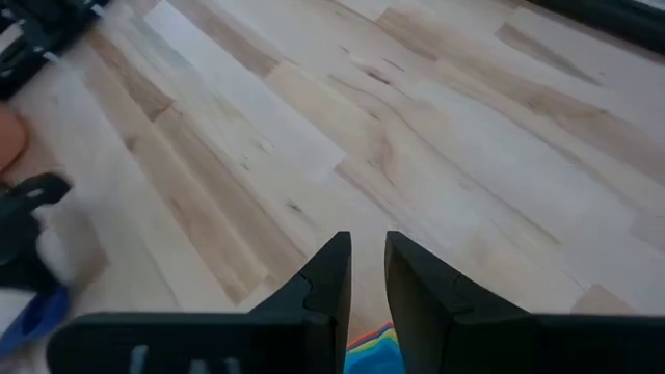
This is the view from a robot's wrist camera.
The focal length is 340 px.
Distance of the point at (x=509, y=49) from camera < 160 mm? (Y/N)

N

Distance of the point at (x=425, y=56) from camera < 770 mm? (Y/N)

Y

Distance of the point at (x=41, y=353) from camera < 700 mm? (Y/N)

Y

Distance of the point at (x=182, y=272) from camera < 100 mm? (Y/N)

N

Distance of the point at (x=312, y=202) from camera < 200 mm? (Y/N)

N

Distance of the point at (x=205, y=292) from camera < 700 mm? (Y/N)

Y

